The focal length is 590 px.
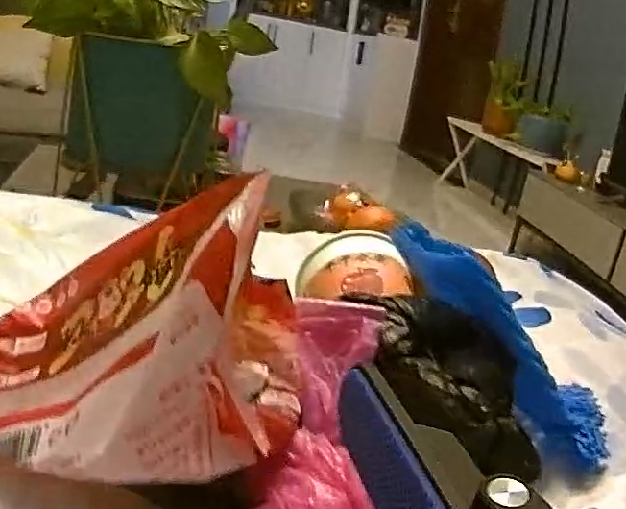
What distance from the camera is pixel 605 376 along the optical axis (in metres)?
0.34

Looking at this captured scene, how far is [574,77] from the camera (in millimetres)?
2696

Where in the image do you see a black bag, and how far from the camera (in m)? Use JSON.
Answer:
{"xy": [456, 372], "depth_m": 0.227}

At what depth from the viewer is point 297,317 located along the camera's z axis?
0.23 m

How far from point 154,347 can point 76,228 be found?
0.30 m

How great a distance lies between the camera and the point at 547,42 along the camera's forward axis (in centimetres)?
289.1

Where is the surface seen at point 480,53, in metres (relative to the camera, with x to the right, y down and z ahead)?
(1.180, -1.286, 3.653)

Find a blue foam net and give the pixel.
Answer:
(495, 325)

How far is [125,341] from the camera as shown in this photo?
0.17 meters

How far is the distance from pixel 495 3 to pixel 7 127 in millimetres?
3193

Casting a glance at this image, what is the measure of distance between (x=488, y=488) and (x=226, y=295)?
0.292ft

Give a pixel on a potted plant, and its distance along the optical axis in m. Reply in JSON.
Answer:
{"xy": [139, 64], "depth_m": 0.559}

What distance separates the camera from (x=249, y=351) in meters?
0.21

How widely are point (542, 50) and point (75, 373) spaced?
3.28m

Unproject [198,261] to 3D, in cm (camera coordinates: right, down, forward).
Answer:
(-3.0, 0.2, 15.0)

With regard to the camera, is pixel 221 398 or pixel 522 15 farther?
pixel 522 15

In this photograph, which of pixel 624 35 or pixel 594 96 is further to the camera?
pixel 594 96

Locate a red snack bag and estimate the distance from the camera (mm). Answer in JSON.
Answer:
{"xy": [139, 372], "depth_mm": 157}

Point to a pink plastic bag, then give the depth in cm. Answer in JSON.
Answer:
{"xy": [308, 507], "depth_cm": 17.5}

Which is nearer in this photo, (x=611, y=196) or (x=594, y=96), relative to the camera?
(x=611, y=196)

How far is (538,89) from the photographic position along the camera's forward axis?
9.800ft

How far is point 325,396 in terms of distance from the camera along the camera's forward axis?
8.56 inches
